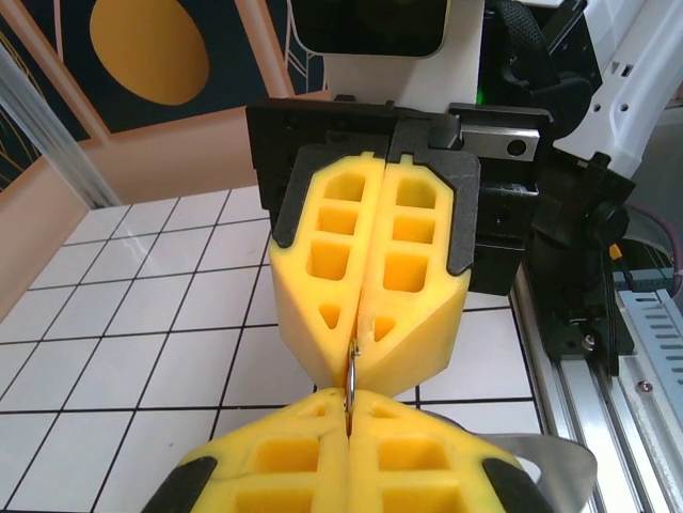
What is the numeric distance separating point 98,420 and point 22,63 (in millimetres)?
587

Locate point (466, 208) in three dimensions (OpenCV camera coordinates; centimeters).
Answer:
(3.3, -1.3, 11.0)

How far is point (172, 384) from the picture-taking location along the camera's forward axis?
18.25 inches

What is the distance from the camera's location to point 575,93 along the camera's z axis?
0.223 meters

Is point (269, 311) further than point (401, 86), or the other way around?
point (269, 311)

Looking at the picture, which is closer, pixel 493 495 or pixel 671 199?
pixel 493 495

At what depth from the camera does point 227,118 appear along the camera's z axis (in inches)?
27.77

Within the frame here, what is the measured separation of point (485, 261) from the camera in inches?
6.20

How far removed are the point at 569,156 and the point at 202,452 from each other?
0.356m

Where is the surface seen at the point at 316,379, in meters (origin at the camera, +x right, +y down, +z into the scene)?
(-0.006, 0.030, 0.105)

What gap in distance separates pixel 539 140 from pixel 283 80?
0.587 metres

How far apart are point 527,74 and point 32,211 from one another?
0.799 m

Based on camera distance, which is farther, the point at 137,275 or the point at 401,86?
the point at 137,275

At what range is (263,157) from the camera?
151 mm

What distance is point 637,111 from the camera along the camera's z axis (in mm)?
307

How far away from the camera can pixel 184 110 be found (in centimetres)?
70.3

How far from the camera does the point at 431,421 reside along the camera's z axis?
0.248 feet
